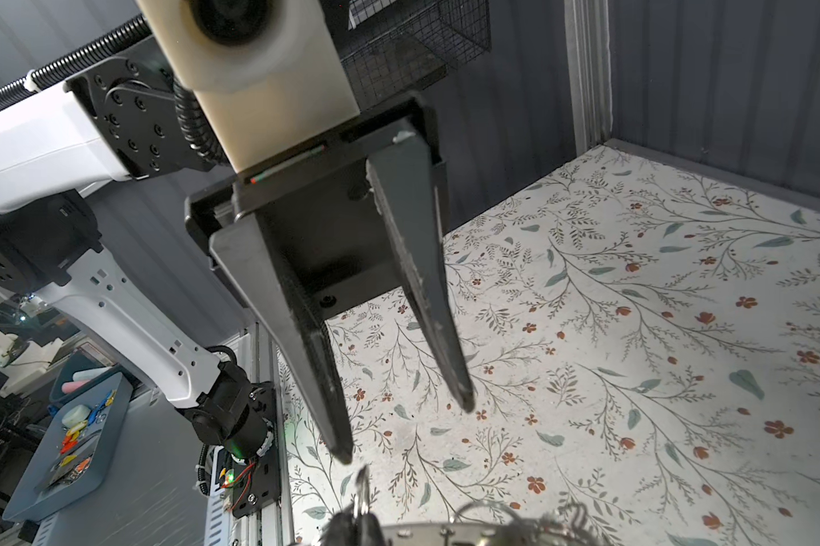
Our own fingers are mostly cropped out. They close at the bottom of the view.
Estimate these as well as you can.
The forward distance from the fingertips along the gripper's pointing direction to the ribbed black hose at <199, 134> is 16 cm.
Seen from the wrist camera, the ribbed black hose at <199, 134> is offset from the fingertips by 8 cm to the left.
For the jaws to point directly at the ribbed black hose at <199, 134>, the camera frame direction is up.
